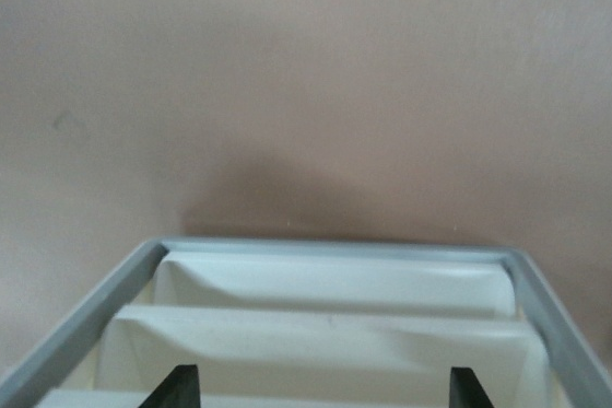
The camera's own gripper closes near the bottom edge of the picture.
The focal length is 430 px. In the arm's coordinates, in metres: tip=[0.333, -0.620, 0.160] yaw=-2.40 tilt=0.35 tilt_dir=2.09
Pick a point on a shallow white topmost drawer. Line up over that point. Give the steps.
Shallow white topmost drawer: at (328, 405)
Where the gripper would land: (355, 220)
Offset right in the image: about -0.002 m
Offset up in the image: about -0.028 m
Image right, in the arm's axes = (cos(yaw), sin(yaw)) = (cos(-2.40), sin(-2.40)) = (-0.737, -0.675)
Image up, in the arm's axes = (-sin(yaw), cos(yaw)) = (0.675, -0.737)
Move = offset right * image right + offset up * image up = -0.002 * (-0.737, -0.675) + (-0.028) * (0.675, -0.737) = (-0.017, 0.022) m
New position = tip + move = (0.333, -0.620) + (-0.017, 0.022) = (0.316, -0.598) m
Length of the move = sqrt((-0.017)^2 + 0.022^2) = 0.028 m
Lined up before moving (within 0.02 m)? 0.028 >= 0.02, so no
